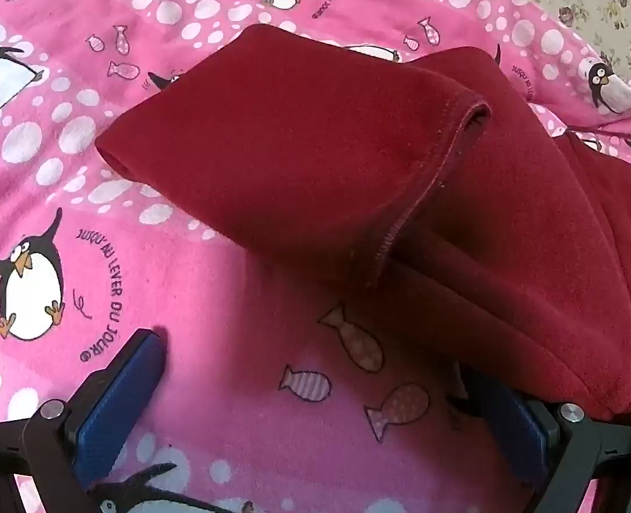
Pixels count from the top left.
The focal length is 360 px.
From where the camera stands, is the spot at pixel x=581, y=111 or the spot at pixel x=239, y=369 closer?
The spot at pixel x=581, y=111 and the spot at pixel x=239, y=369 differ in depth, and the closer of them is the spot at pixel x=239, y=369.
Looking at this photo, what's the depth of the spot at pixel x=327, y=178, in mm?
The camera sees the spot at pixel x=327, y=178 at a depth of 94 mm.
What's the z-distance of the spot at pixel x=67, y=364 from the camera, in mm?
The spot at pixel x=67, y=364 appears at a camera distance of 91 mm.
